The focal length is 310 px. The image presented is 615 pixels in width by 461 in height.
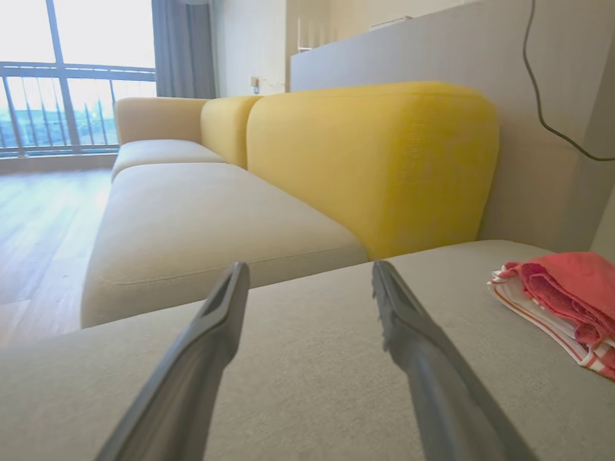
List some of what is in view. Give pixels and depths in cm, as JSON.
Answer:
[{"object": "garment", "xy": [596, 308], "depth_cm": 29.8}, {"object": "beige sofa seat", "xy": [205, 225], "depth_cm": 69.2}, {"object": "yellow backrest", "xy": [372, 161], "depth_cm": 73.2}, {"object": "grey wall panel", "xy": [565, 127], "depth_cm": 63.9}]

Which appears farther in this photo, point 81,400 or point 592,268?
point 592,268

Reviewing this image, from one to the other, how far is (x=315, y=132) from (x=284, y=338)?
76.3cm

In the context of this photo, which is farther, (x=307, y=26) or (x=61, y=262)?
(x=307, y=26)

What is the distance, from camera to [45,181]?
2568 millimetres

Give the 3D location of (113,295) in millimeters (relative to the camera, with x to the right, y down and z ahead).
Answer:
(-317, 106, 501)

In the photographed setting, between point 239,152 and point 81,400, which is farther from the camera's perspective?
point 239,152

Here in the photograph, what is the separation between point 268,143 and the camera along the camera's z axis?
1.328 meters

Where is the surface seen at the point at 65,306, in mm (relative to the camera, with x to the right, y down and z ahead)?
(-793, 249, 996)

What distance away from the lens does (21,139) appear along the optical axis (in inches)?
120.41

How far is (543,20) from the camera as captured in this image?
647 mm

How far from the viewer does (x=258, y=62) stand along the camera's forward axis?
2178 millimetres

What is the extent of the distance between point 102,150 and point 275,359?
12.893 feet

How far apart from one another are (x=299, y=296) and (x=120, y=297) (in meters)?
0.309

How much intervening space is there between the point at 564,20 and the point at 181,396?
0.898 meters

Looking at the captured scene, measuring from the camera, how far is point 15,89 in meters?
2.929

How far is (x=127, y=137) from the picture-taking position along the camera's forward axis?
2525 millimetres

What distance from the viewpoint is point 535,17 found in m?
0.660
